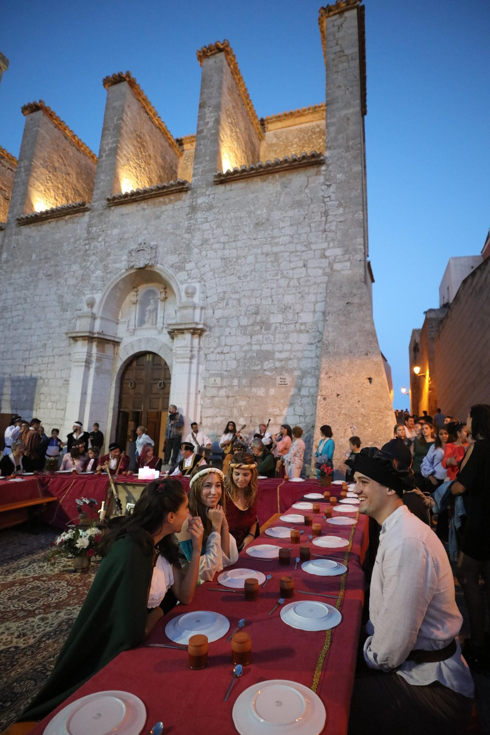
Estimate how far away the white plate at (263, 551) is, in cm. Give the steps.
Opposite edges: (245, 551), (279, 551)
Actual size parallel to the image plane ≈ 22.5 cm
Size in pixels = 279 - 245 = 34 px
Focal length ≈ 360 px
Distance = focal length × actual size / size in pixels = 360 × 22.5 / 34 = 238.2 cm
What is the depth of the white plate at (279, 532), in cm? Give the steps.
Opposite edges: (264, 531), (290, 532)
Actual size parallel to the image plane ≈ 20.4 cm
Size in pixels = √((290 - 264)² + (532 - 531)²) = 26 px
Distance = focal length × actual size / size in pixels = 360 × 20.4 / 26 = 282.5 cm
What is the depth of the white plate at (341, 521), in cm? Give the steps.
Opposite edges: (326, 520), (356, 521)
Actual size parallel to the image plane ≈ 26.5 cm
Size in pixels = √((356 - 326)² + (521 - 520)²) = 30 px
Distance = focal length × actual size / size in pixels = 360 × 26.5 / 30 = 318.0 cm
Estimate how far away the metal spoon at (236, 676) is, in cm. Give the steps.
Opposite edges: (242, 664), (224, 701)
Actual size parallel to the image plane ≈ 13.4 cm
Size in pixels = √((242 - 224)² + (701 - 664)²) = 41 px
Distance = focal length × actual size / size in pixels = 360 × 13.4 / 41 = 117.7 cm
